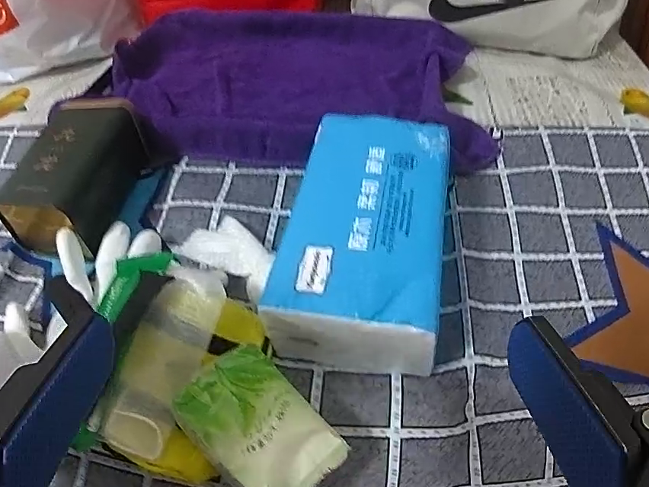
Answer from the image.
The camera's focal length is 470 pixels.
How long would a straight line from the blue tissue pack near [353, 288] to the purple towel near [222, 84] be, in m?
0.295 m
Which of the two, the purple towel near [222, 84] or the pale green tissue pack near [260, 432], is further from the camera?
the purple towel
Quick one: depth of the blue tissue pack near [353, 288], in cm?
22.0 cm
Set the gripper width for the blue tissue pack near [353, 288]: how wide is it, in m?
0.084 m
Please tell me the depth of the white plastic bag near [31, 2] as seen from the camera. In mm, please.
446 mm
